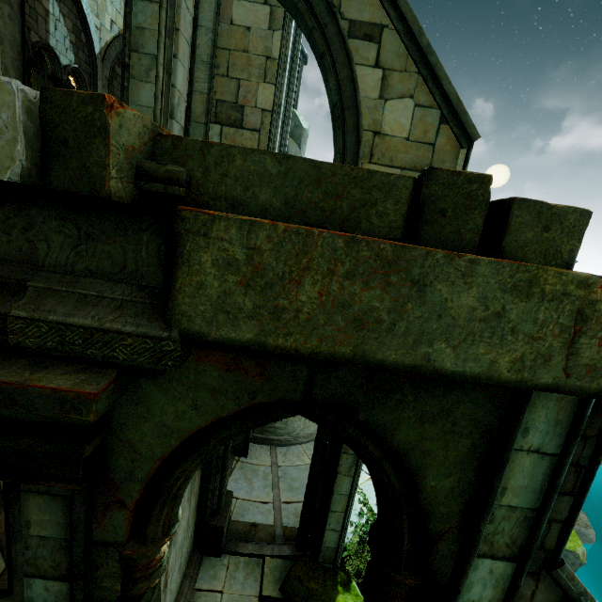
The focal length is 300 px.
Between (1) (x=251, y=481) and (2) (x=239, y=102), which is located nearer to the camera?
(2) (x=239, y=102)

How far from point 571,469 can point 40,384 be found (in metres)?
3.58

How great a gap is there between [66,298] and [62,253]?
11.2 inches

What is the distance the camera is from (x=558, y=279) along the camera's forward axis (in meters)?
1.76

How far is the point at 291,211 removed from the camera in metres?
1.75

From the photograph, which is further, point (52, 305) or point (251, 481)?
point (251, 481)

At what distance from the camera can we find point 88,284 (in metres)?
1.86

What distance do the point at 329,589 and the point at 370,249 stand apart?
8394 mm

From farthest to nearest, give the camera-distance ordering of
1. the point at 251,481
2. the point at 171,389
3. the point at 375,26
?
the point at 251,481, the point at 375,26, the point at 171,389

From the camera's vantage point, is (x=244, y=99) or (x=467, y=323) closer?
(x=467, y=323)

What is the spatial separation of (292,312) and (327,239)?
47 cm

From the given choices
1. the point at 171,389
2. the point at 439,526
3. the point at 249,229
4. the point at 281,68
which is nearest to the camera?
the point at 249,229

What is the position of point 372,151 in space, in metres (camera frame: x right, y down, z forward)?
(1.28, -2.69, 5.43)

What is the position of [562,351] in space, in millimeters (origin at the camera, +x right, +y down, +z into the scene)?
(1619, 311, 1860)

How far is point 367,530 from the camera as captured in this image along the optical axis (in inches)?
323

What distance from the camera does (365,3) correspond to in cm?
495

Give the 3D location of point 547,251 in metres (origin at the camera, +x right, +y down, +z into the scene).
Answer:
(1.44, -0.29, 1.75)

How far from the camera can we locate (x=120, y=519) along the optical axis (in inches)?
89.3

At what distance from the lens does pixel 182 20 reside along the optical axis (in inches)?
200

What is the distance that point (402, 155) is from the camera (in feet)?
17.9

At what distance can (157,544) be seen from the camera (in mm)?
2373

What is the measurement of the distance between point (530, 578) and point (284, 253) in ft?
10.7

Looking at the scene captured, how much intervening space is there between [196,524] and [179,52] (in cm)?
958
